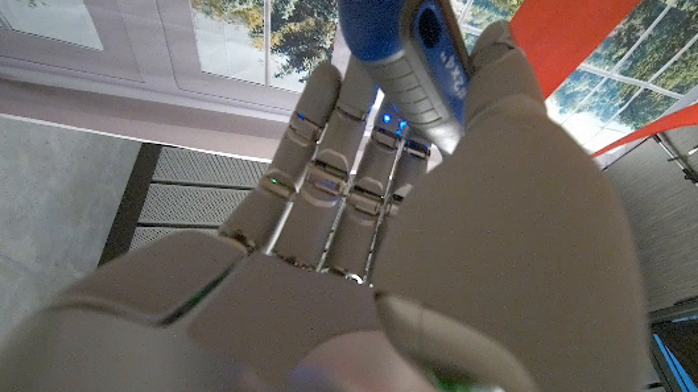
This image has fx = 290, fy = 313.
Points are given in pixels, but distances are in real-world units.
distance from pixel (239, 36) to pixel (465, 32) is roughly 1.3 feet
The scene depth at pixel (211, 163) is 5.0 feet.
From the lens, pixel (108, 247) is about 4.1 feet away.
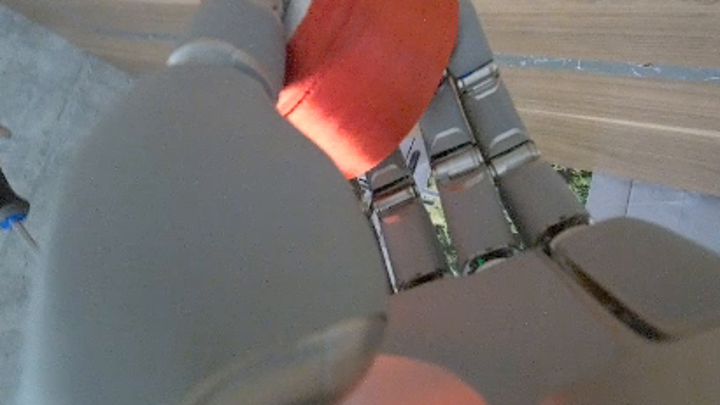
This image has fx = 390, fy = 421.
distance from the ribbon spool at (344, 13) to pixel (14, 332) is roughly 3.9 feet
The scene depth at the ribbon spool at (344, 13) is 0.3 feet.
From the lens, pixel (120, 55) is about 2.7 feet away.
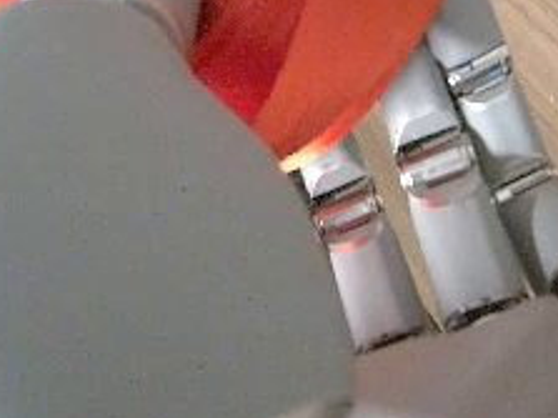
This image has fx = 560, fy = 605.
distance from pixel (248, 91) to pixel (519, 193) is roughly 0.2 feet
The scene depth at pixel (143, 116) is 0.2 feet.
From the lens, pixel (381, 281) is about 0.4 feet away.
